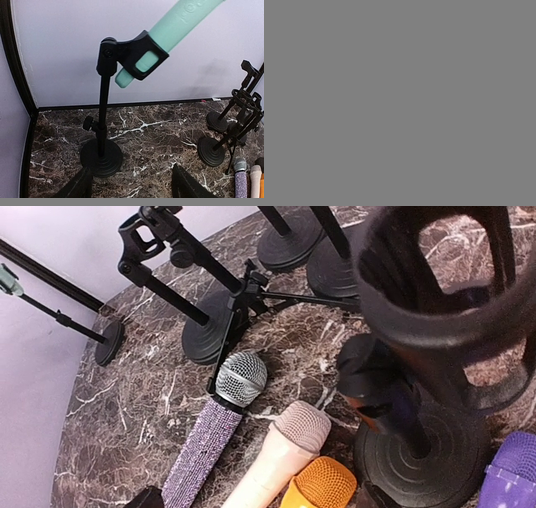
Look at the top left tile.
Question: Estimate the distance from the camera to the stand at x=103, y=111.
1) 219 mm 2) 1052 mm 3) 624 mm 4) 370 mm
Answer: 1

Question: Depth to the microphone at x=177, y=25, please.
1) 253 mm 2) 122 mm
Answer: 2

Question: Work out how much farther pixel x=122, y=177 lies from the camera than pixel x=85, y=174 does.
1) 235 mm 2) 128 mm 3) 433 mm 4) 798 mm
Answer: 1

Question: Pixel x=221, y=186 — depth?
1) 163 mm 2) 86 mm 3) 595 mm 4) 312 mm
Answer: 4

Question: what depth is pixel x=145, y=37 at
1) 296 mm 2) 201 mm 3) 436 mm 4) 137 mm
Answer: 4

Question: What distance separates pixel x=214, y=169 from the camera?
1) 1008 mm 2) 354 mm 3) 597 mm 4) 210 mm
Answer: 2

